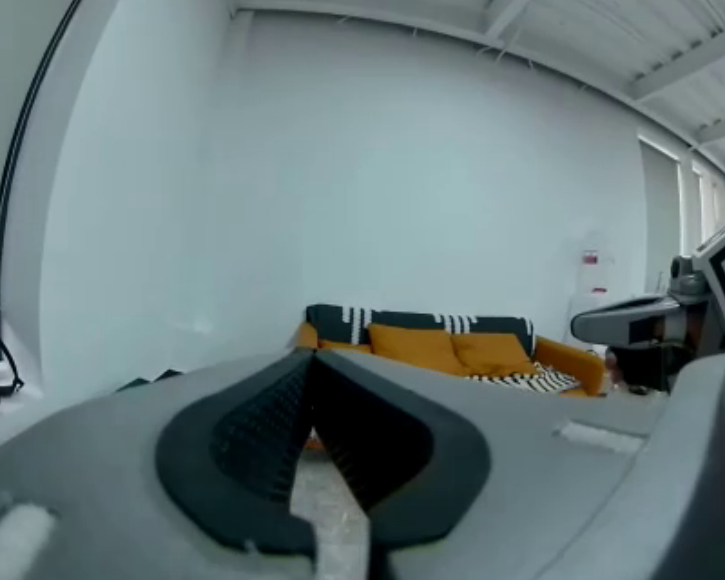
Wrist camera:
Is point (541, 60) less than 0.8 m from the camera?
No
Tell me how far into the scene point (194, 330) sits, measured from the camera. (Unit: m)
1.52 m
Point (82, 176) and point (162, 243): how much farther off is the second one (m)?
0.61 m
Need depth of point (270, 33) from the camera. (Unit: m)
1.31 m
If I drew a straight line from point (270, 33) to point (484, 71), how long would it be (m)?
1.67 m
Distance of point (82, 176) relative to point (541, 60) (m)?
3.03 m
